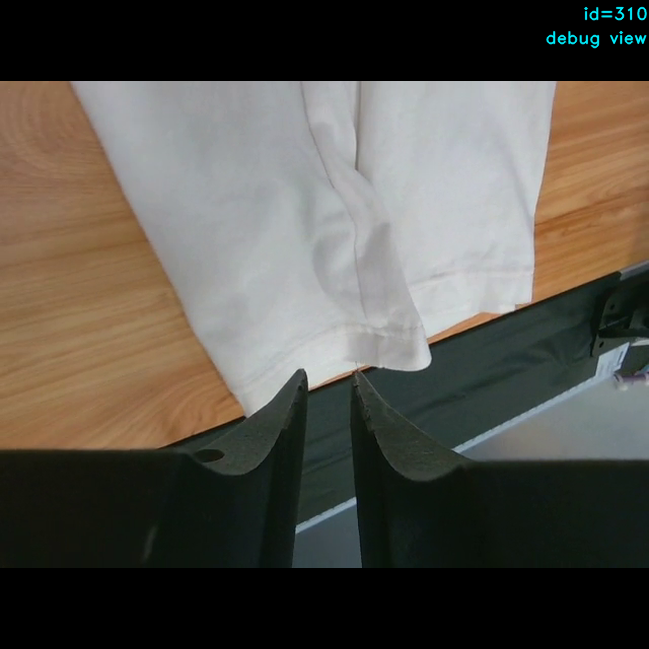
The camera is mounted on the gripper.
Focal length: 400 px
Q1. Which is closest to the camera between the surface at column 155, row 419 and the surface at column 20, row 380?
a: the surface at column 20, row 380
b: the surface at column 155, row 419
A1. a

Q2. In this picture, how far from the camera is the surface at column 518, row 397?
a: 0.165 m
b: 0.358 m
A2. b

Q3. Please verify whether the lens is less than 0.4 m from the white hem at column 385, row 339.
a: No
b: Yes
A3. b

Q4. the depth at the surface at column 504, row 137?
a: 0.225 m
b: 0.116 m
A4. a

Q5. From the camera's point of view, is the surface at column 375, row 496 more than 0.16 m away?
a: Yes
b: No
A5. b

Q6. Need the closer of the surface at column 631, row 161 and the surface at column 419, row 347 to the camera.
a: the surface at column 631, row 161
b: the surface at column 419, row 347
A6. b

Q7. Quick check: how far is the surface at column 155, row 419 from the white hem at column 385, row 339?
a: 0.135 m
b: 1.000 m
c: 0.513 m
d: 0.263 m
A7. a

